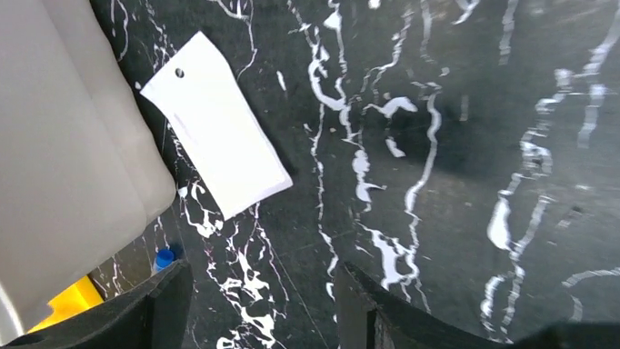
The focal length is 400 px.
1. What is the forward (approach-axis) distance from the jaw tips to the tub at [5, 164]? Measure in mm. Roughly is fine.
Ignoring sideways offset, the tub at [5, 164] is ahead of the fingertips along the gripper's pointing direction by 43 mm.
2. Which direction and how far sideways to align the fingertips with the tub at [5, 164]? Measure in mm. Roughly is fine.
The left/right gap between the gripper fingers and the tub at [5, 164] measures 108 mm to the left.
